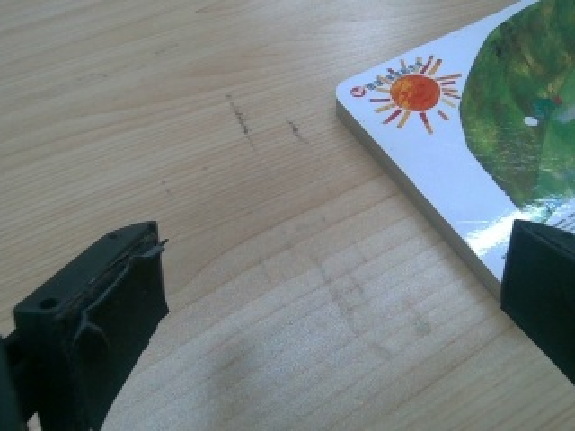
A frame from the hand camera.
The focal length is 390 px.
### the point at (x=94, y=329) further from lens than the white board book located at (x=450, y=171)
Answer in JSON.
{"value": false}

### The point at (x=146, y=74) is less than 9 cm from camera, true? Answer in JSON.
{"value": false}

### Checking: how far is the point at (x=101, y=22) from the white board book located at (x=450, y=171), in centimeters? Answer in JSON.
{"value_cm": 22.5}

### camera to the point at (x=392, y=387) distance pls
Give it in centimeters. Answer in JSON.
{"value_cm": 12.3}

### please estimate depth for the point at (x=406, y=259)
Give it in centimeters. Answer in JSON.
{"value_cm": 14.5}

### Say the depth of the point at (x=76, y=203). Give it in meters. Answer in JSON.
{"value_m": 0.171}

